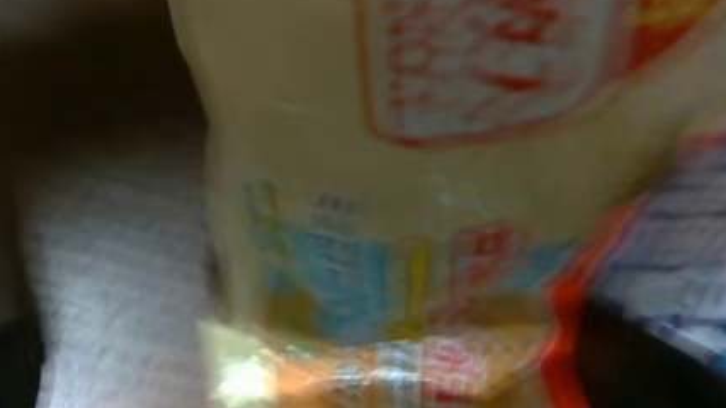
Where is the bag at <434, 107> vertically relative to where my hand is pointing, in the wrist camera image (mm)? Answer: It's 43 mm up.
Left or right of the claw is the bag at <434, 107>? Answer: For the bag at <434, 107>, it's right.
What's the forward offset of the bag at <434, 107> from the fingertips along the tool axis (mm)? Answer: Looks like 7 mm.
